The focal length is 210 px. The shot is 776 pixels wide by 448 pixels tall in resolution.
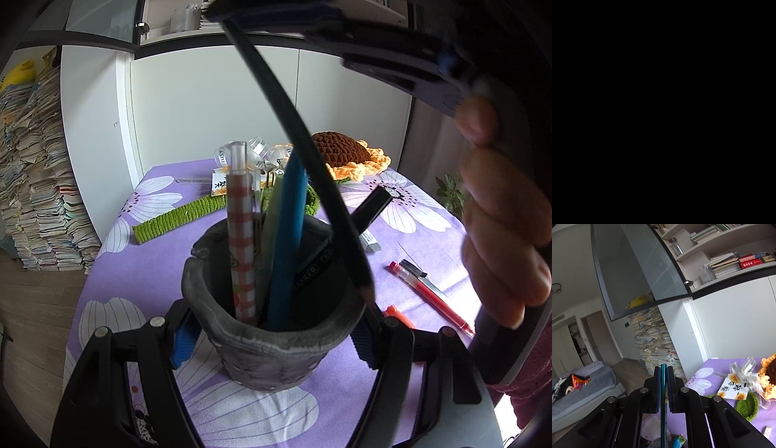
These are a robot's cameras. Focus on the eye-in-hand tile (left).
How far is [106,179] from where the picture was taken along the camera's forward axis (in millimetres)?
500

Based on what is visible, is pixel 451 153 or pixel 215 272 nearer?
pixel 215 272

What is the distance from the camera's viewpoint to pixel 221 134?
0.605 m

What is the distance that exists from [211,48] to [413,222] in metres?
0.664

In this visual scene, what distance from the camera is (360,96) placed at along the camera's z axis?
62.8cm

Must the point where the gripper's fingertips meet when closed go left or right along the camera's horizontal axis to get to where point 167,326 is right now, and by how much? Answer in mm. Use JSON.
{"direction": "left", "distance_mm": 45}

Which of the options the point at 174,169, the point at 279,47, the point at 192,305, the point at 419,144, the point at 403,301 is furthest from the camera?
the point at 419,144

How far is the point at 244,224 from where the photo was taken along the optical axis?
0.073 meters

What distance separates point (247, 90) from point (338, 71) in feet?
1.038

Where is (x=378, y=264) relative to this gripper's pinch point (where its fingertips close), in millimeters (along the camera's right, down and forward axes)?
(112, 8, 83)

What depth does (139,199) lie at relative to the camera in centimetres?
29.7

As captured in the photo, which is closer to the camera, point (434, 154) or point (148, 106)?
point (148, 106)

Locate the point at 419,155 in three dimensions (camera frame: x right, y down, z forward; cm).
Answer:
(65.1, -32.0, 77.3)

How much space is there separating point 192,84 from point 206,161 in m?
0.289

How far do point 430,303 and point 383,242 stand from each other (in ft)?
0.336

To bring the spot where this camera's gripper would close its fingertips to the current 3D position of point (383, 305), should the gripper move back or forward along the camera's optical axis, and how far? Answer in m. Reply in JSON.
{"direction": "forward", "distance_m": 0.039}

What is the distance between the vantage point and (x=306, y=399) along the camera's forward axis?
0.348 feet

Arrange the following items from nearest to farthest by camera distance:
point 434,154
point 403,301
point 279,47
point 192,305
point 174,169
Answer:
point 192,305 < point 403,301 < point 174,169 < point 279,47 < point 434,154

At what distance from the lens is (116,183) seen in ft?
1.712

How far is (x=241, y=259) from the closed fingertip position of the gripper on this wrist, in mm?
60

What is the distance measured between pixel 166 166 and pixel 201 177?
0.132m

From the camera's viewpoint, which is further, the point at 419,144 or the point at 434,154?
the point at 419,144

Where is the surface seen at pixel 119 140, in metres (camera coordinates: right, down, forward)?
(-0.460, -0.248, 0.451)

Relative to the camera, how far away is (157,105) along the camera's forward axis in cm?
48.5

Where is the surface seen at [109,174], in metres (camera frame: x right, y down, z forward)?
(-0.527, -0.160, 0.495)

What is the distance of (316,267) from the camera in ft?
0.290

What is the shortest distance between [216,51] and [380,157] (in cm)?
53.7
